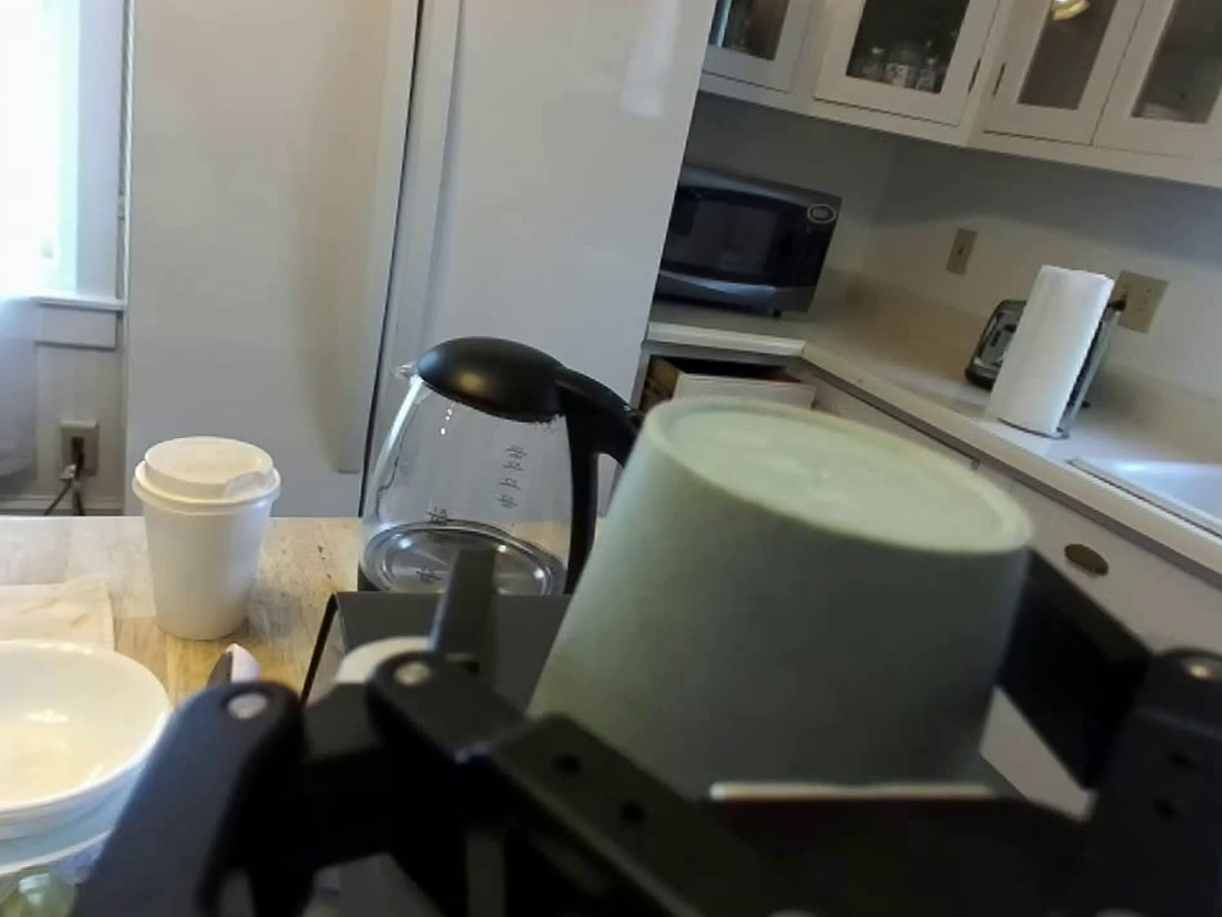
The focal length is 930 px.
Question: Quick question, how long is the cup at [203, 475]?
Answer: 13.4 cm.

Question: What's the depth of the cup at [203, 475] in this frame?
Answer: It's roughly 59.7 cm from the lens.

